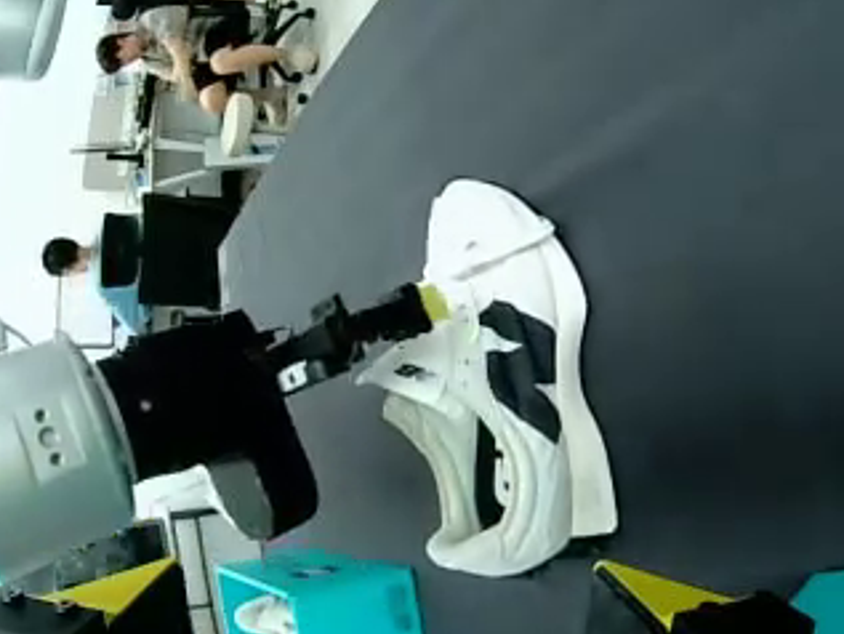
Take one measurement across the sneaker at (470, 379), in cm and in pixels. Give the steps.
Real size ≈ 12.9 cm
Endpoints: (389, 391), (578, 364)
Size in pixels = sqrt((578 - 389)^2 + (391 - 364)^2) = 191 px
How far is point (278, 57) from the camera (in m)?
2.676
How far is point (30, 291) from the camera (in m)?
2.895
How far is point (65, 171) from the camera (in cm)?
315.6
